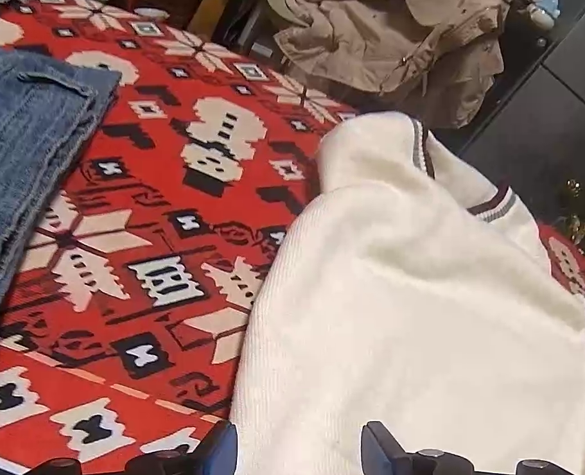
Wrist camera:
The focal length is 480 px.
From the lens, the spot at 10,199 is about 9 inches away.
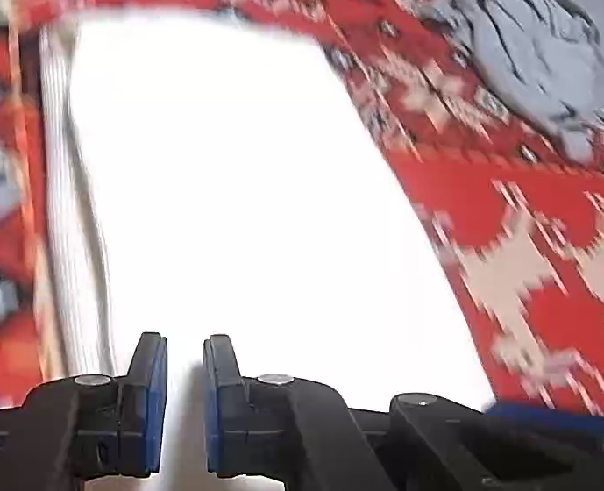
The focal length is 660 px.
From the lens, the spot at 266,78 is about 11 inches away.
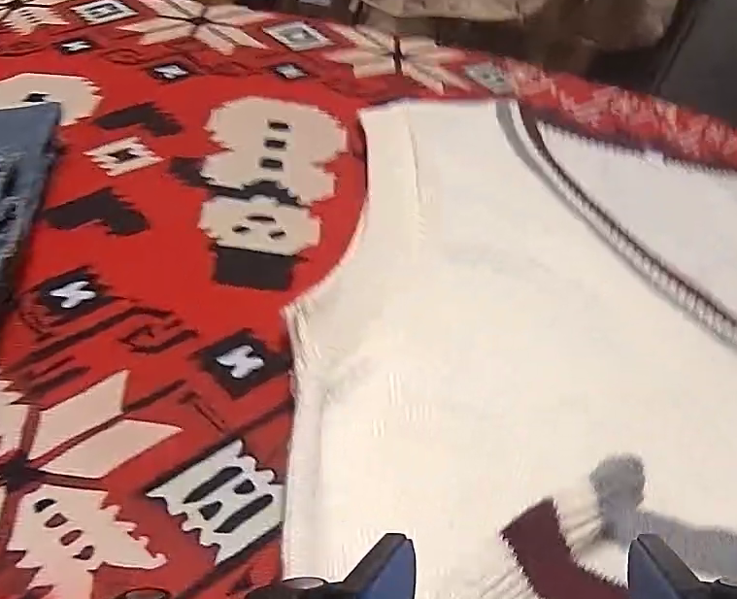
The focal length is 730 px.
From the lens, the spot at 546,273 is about 12 inches away.
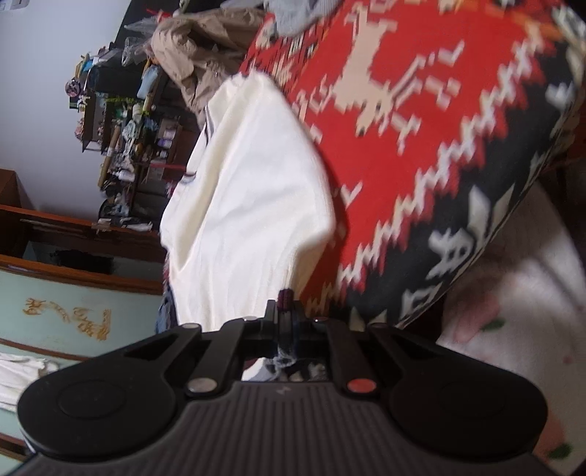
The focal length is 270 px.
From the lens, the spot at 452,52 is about 3 inches away.
